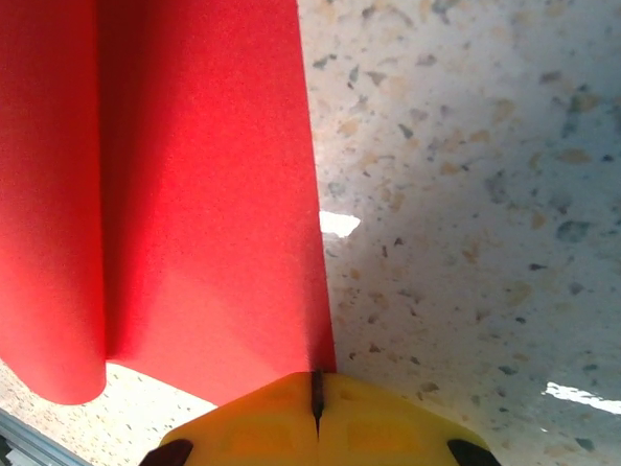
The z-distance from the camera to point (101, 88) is 3.2 inches.
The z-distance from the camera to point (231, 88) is 2.6 inches.
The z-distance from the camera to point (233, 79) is 2.6 inches.
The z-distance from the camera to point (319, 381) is 3.2 inches.
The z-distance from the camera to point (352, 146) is 2.4 inches.
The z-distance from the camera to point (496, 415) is 2.9 inches.
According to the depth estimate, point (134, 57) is 2.9 inches from the camera.
